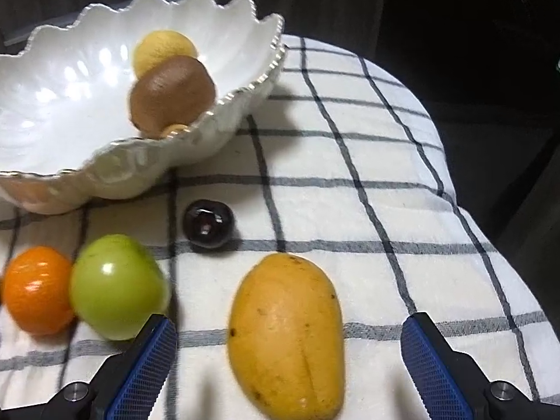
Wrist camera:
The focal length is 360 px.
Operator: How far off is the dark cherry @ 207,223 from whoever took this picture, in cm?
Robot: 18.5
Operator: the dark cherry @ 207,223 how wide
Use cm.
Robot: 2.9
Operator: distance camera the yellow mango @ 285,339
Use cm.
Robot: 13.3
